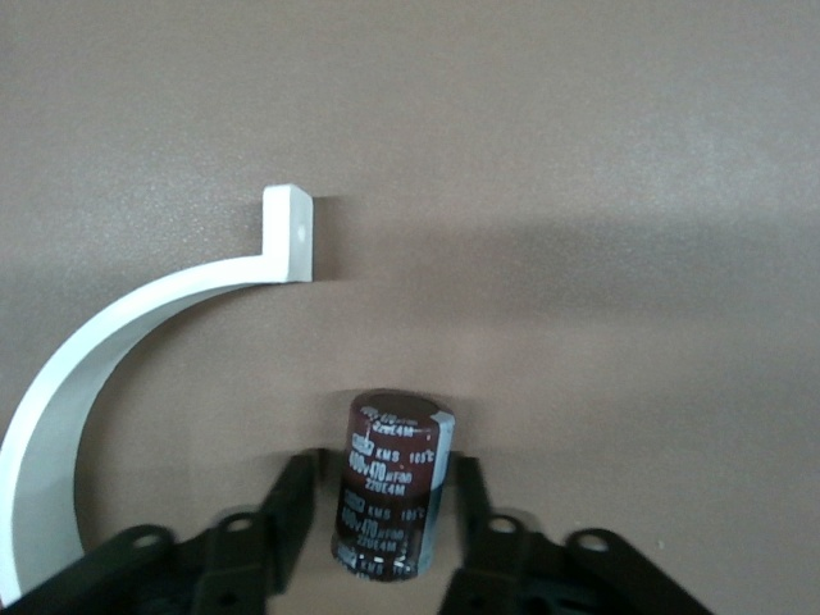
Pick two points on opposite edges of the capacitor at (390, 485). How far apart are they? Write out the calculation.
Real span ≈ 2.8 cm
Opposite edges: (341, 478), (441, 494)
Span in the image = √((441 - 341)² + (494 - 478)²) = 101 px
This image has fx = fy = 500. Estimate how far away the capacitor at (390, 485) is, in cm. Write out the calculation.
Distance from the camera = focal length · real span / span in the image = 500 · 2.8 / 101 = 13.9 cm
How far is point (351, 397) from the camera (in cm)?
15.7
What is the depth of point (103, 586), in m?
0.093
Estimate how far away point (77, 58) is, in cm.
14.3
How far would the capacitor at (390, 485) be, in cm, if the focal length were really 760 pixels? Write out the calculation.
Distance from the camera = focal length · real span / span in the image = 760 · 2.8 / 101 = 21.1 cm
